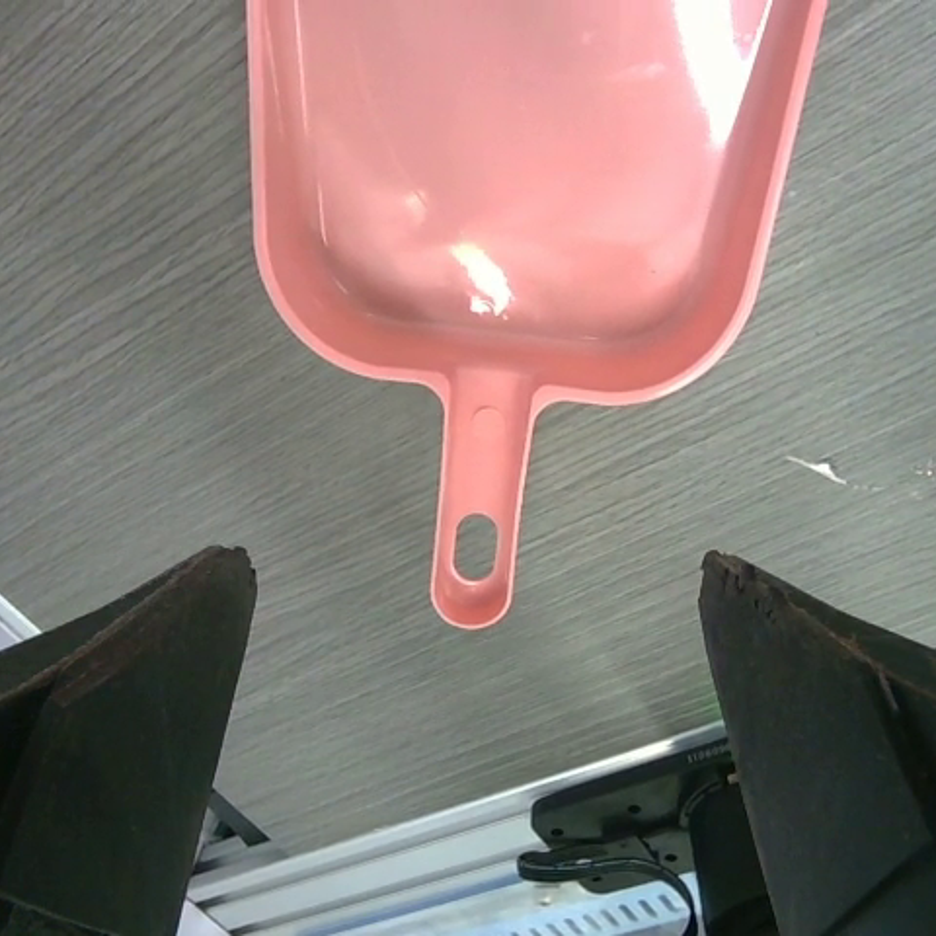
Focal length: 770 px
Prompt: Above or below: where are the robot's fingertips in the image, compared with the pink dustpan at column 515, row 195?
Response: Below.

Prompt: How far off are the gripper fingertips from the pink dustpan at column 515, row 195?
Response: About 12.5 cm.

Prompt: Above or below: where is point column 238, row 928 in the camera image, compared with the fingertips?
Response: Below.

